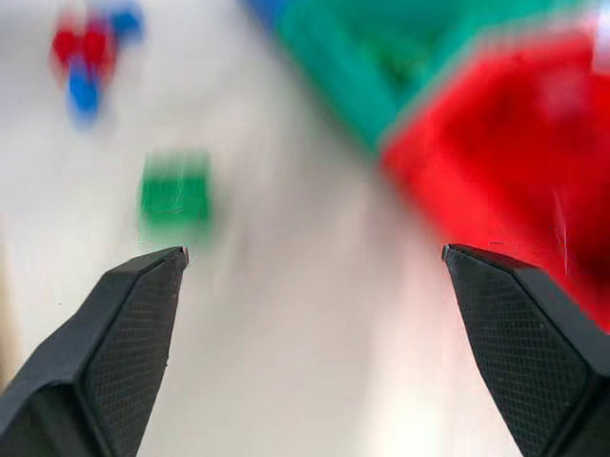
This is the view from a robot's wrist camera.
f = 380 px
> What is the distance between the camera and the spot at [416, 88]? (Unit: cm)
18.6 cm
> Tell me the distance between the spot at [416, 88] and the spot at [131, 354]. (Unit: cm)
17.4 cm
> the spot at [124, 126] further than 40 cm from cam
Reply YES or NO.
NO
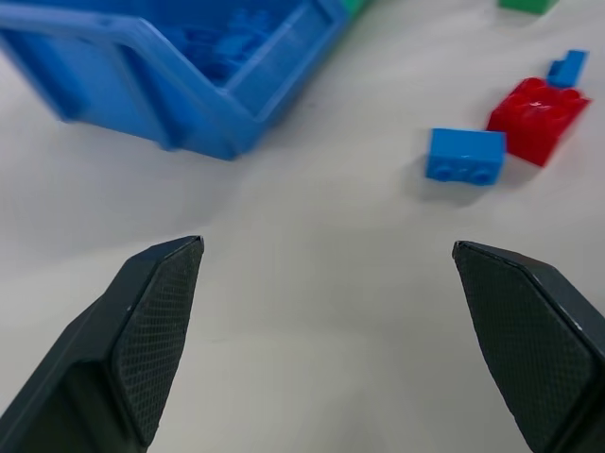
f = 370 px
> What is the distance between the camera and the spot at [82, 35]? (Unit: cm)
17.3 cm
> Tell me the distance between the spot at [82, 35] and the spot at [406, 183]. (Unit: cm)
16.7 cm
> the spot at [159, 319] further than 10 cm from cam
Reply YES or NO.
NO
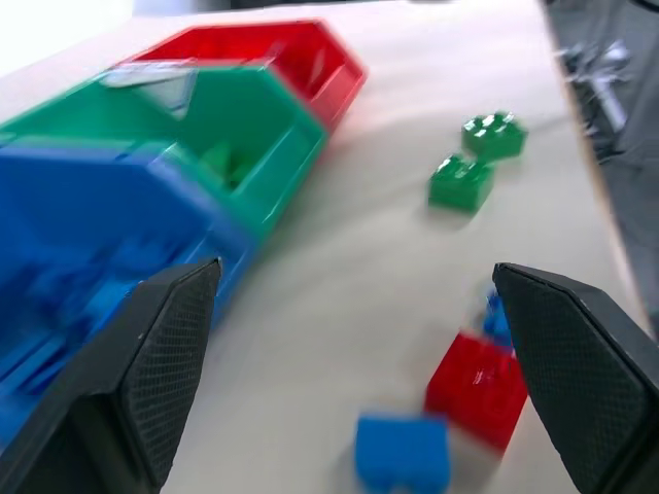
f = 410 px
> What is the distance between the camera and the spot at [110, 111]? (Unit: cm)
30.5 cm
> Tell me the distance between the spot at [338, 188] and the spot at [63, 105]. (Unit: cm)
20.4 cm
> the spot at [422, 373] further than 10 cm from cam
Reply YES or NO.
YES
